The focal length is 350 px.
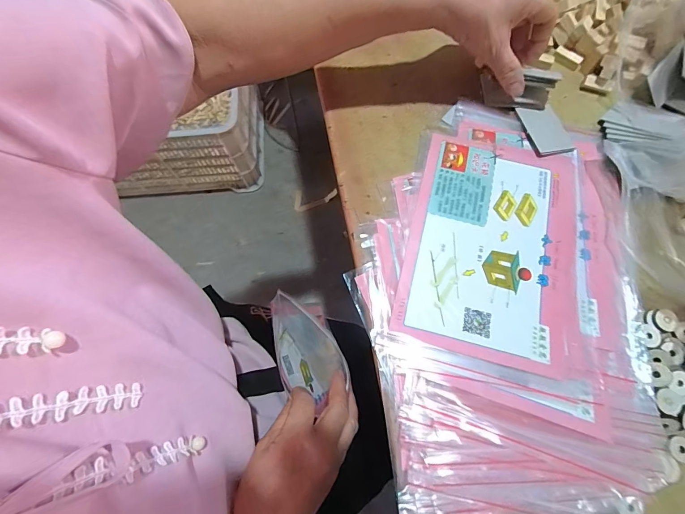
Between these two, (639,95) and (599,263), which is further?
(639,95)

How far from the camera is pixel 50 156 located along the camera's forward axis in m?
0.206

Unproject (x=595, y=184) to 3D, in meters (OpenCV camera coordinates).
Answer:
(0.250, -0.072, 0.349)

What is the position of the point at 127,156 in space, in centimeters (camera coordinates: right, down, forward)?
(-19.4, -9.0, 31.8)

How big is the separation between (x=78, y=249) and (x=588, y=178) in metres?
0.444

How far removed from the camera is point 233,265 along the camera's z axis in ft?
3.699

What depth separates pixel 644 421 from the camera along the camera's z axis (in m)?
0.266

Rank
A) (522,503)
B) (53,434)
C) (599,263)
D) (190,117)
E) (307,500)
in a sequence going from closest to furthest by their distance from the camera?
(53,434) → (522,503) → (307,500) → (599,263) → (190,117)

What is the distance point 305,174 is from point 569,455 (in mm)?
1091

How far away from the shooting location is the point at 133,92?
251 mm

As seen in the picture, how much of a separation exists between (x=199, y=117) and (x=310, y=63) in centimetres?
111.2

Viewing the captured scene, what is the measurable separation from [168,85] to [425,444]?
348mm

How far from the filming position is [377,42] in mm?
404

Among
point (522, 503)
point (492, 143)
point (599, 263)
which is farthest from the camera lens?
point (492, 143)

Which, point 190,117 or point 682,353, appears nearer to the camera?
point 682,353

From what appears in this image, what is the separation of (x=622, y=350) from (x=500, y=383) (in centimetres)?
11.0

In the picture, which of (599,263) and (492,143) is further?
(492,143)

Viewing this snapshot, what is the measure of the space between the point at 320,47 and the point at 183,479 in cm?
35.5

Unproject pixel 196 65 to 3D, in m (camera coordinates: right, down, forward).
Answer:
(-0.120, -0.158, 0.290)

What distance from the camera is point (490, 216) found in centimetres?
33.6

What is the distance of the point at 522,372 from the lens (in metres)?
0.282

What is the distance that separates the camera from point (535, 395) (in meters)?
0.275

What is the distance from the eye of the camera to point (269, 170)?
123.1 cm
